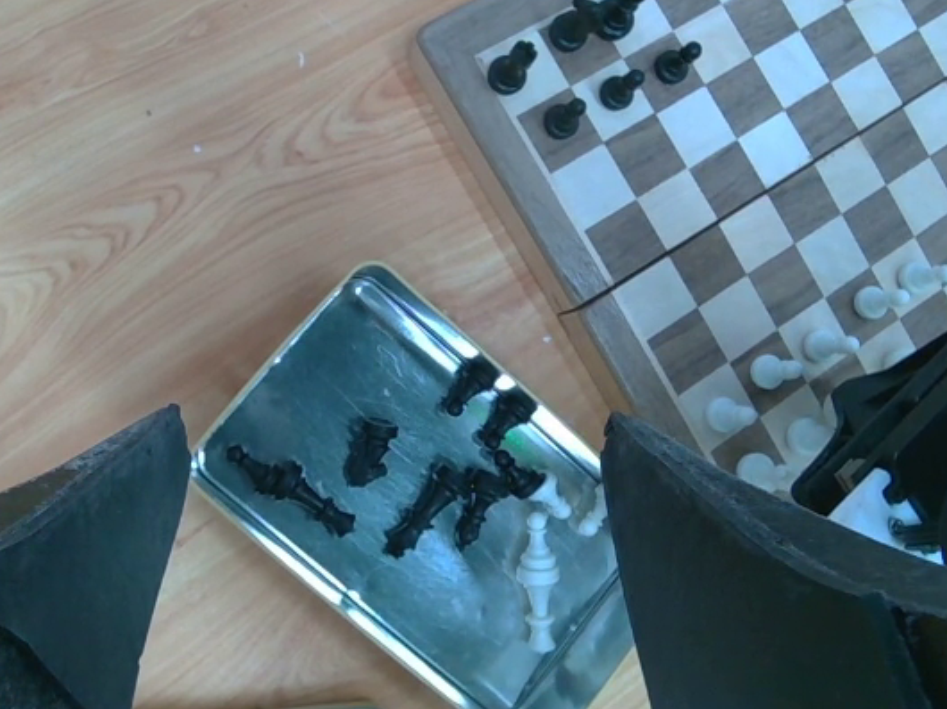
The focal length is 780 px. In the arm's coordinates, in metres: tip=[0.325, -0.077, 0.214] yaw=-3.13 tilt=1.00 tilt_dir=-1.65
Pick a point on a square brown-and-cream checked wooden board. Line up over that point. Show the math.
Square brown-and-cream checked wooden board: at (858, 147)
Where the gripper would land: (332, 424)
Gap right in the picture ≈ 0.256 m
Gap up in the picture ≈ 0.137 m
Picture right, in the arm's axes = (cos(yaw), sin(yaw)) = (cos(-3.13), sin(-3.13)) = (-1.000, -0.012)
Picture up, in the arm's axes = (-sin(yaw), cos(yaw)) = (0.012, -1.000)
Move = gap right * picture right + gap up * picture up = 0.256 * (-1.000, -0.012) + 0.137 * (0.012, -1.000) = (-0.254, -0.140) m
New position = tip + move = (0.325, -0.077) + (-0.254, -0.140) = (0.071, -0.217) m
Distance to move = sqrt((-0.254)^2 + (-0.140)^2) = 0.290 m
Already lined up (within 0.02 m)? 0.290 >= 0.02, so no
